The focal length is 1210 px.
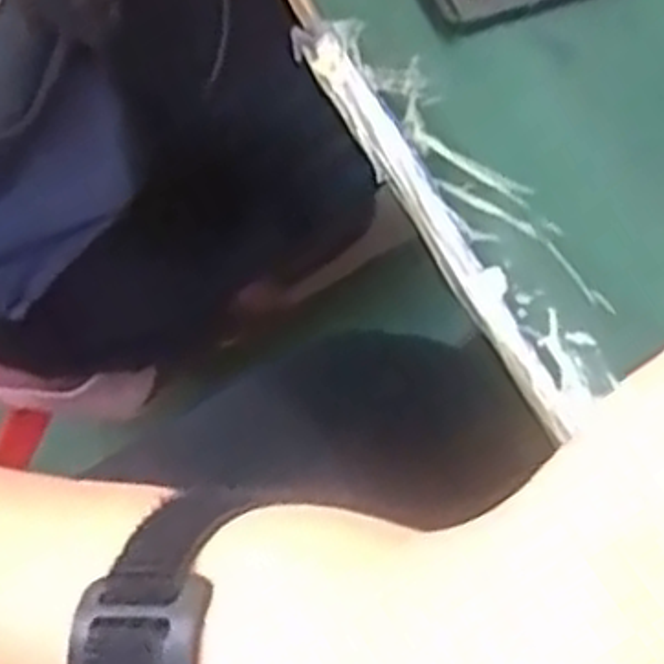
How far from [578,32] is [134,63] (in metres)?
0.238

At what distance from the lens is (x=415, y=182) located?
1.501ft

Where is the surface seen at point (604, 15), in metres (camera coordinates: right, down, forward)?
(0.106, -0.123, 0.497)

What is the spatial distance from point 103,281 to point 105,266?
0.020 m

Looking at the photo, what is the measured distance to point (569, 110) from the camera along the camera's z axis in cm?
47.9

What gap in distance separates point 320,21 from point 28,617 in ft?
0.950

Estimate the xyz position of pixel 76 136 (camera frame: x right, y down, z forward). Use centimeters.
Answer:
(-13.1, -10.0, 62.2)

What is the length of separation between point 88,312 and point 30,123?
0.662ft

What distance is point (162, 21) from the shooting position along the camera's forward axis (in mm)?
632

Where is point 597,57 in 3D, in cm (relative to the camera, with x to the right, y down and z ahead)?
(10.2, -10.5, 48.9)

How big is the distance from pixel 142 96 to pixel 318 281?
0.685 meters

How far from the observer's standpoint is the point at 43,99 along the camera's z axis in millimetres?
616

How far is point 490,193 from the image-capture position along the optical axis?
464 millimetres

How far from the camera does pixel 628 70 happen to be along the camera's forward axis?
1.593 feet

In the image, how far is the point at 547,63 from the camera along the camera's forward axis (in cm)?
48.8

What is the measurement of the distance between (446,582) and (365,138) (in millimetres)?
282

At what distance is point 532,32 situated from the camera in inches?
19.41

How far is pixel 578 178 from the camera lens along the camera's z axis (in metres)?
0.469
